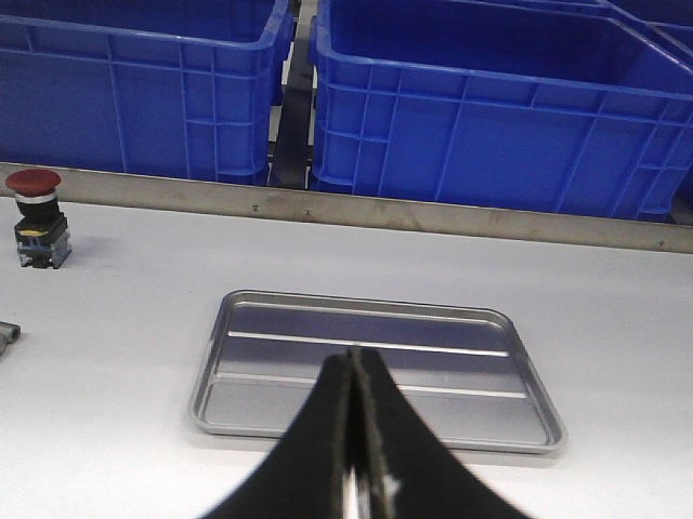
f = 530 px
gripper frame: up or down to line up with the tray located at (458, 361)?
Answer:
Down
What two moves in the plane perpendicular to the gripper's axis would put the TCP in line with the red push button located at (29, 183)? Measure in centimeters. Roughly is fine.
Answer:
Left 25 cm, down 3 cm
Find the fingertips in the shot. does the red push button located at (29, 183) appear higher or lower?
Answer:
Higher
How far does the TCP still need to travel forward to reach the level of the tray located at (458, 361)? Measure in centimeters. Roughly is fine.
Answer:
25 cm
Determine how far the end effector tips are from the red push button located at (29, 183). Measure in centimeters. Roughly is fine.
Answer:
40 cm
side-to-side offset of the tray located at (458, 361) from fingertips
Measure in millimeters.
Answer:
Right 82 mm
